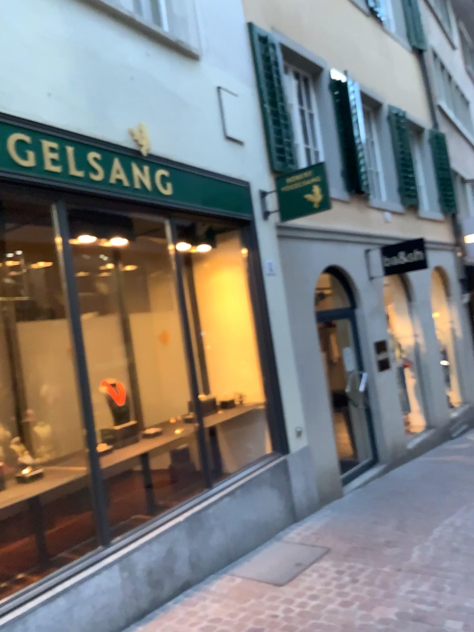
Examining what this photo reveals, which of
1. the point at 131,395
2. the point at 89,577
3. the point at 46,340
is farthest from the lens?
the point at 131,395

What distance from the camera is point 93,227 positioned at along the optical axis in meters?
3.64

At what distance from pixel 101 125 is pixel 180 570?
3109mm

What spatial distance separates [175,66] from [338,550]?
4257mm

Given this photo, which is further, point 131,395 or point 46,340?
point 131,395

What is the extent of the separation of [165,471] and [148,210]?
226 centimetres

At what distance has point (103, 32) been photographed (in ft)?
12.5

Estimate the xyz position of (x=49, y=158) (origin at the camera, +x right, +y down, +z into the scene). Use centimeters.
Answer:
(-115, -93, 328)

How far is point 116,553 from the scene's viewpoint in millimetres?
3260

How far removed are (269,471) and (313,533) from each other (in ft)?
2.22

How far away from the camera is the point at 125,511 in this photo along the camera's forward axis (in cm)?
428

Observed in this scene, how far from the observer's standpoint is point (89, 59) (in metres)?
3.65

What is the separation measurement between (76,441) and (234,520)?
140 cm

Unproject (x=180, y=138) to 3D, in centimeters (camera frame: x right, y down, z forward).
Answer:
(-46, -141, 439)

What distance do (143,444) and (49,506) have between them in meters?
1.13

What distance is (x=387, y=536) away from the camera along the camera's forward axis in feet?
14.9

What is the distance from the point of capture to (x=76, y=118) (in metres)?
3.49

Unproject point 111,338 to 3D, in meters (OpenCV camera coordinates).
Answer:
(-1.02, 0.24, 4.33)

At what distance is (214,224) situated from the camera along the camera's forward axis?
4812 mm

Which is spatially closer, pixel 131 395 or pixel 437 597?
pixel 437 597

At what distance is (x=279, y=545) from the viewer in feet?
14.8

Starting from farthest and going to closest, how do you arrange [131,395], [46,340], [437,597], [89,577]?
1. [131,395]
2. [46,340]
3. [437,597]
4. [89,577]
